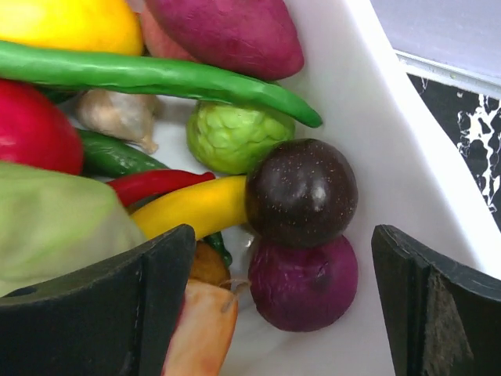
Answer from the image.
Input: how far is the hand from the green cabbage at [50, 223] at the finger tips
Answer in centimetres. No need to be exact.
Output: 8 cm
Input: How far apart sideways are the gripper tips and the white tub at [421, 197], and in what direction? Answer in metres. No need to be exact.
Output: 0.06 m right
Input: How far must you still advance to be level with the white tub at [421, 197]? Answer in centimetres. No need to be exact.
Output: 1 cm
